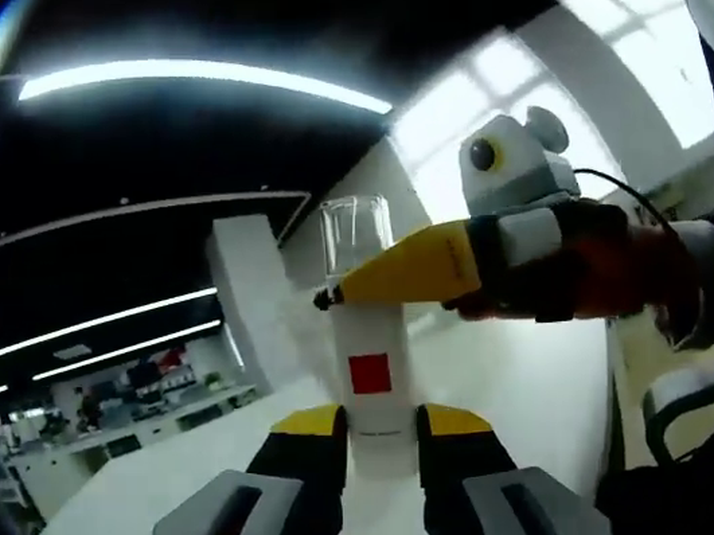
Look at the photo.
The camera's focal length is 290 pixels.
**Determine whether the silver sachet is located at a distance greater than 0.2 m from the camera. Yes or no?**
not in view

**Camera-wise, point [320, 136] or point [276, 118], which is closer?**
point [276, 118]

**Of point [608, 375] and point [395, 93], which one is farther from the camera?**
point [395, 93]

